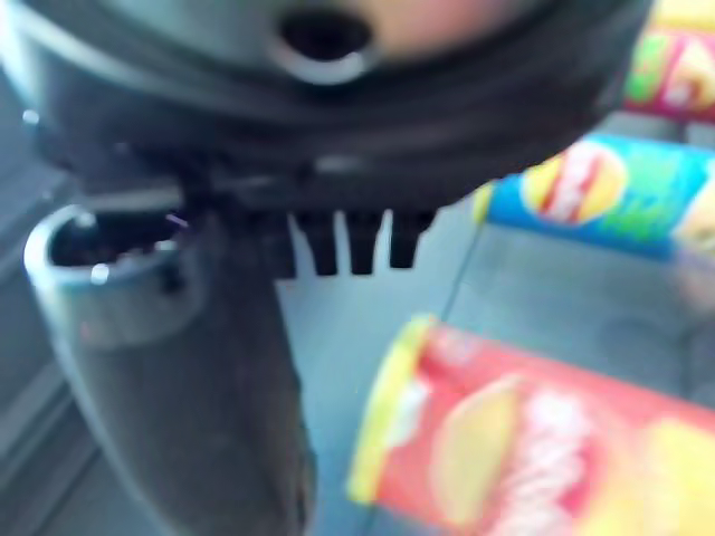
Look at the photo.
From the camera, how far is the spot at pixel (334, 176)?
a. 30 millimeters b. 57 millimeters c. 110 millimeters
b. 57 millimeters
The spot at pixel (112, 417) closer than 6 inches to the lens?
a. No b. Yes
b. Yes
